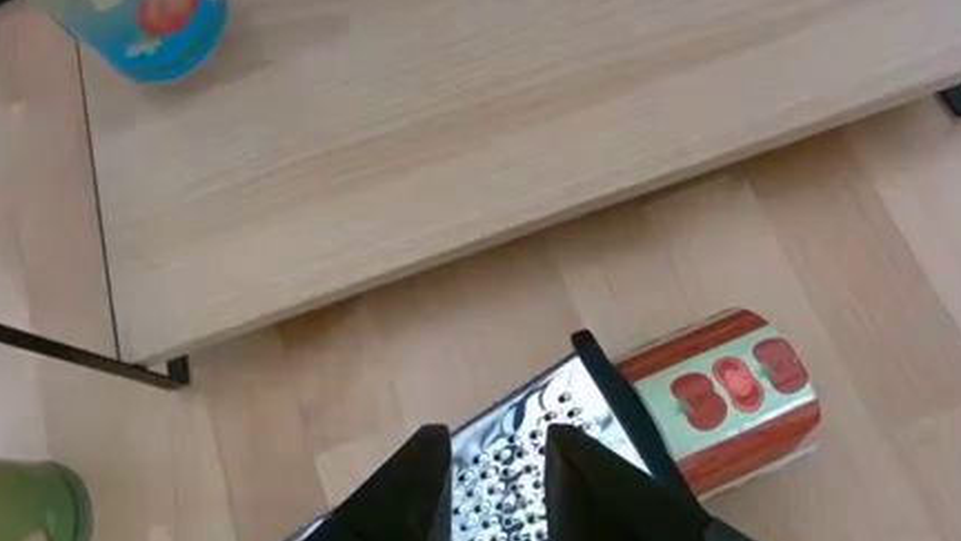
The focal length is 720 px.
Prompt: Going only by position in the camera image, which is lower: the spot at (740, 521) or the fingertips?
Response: The spot at (740, 521)

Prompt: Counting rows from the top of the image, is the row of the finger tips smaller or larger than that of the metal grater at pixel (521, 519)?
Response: Smaller

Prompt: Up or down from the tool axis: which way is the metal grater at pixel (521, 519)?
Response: down

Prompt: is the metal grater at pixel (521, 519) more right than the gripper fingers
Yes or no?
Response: Yes

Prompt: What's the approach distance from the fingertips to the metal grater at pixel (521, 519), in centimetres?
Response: 11.5

